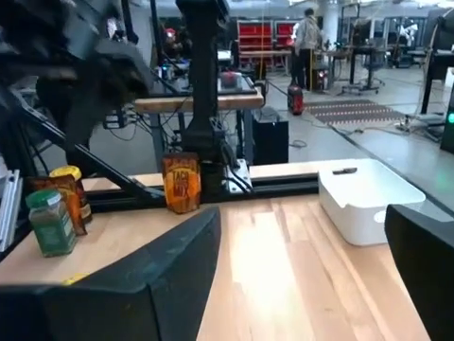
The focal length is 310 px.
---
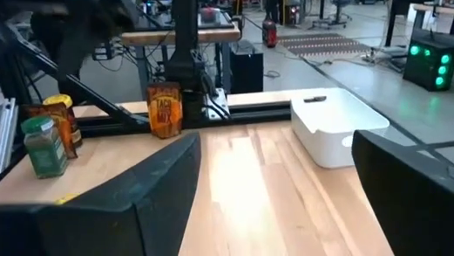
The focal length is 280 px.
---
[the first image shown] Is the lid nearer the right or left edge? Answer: left
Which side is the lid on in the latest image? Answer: left
